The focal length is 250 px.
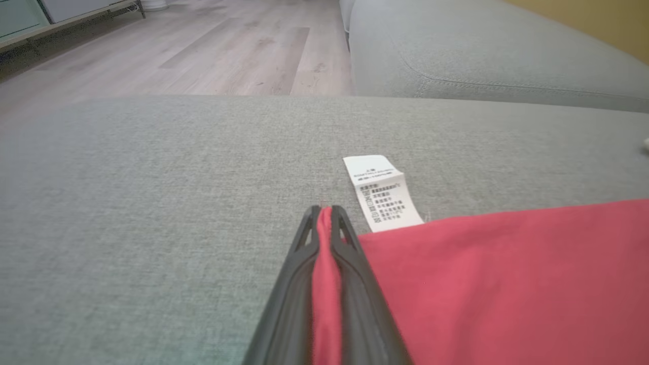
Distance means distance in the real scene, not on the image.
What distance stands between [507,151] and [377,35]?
0.589 meters

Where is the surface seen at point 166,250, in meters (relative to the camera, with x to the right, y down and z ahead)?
(-0.069, 0.024, 0.107)

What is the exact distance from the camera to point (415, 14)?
597 mm

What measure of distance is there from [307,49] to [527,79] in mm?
1363

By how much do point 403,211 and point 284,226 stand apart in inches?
2.26

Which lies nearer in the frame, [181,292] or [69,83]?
[181,292]

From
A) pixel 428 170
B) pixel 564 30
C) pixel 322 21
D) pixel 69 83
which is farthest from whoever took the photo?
pixel 322 21

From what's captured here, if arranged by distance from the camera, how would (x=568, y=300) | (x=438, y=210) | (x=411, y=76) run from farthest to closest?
(x=411, y=76) > (x=438, y=210) > (x=568, y=300)

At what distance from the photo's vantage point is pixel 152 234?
4.45 inches

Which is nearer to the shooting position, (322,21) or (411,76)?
(411,76)

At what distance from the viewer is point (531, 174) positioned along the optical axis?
0.467 feet

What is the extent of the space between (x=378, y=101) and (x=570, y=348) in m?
0.198

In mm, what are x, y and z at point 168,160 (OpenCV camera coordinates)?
(-97, -21, 153)

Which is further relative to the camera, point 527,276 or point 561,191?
point 561,191

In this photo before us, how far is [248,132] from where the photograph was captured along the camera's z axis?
178 mm

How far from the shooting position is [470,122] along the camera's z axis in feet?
0.628

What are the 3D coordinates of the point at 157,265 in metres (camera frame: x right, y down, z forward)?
(-0.070, 0.030, 0.102)

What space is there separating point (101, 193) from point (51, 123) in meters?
0.140

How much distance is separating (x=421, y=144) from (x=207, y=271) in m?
0.144

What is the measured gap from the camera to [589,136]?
7.14 inches

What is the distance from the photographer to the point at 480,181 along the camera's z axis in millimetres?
137

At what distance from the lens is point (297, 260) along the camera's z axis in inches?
3.08

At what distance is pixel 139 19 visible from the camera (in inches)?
79.51
